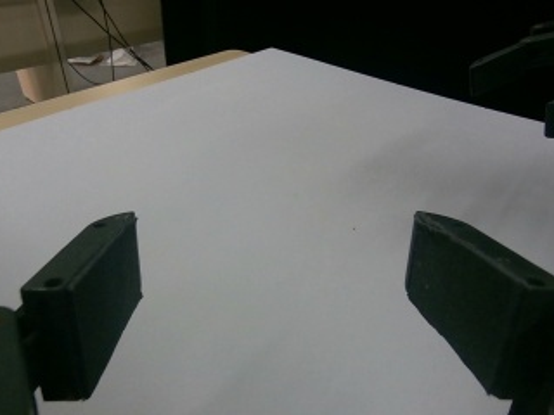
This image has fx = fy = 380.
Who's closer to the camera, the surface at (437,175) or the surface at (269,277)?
surface at (269,277)
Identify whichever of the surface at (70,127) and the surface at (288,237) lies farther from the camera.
surface at (70,127)
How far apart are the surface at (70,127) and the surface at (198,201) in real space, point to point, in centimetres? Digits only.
20.3
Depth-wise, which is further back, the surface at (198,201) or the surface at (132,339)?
surface at (198,201)
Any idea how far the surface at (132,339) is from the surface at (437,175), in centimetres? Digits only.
32.5
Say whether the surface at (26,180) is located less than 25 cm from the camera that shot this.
No.
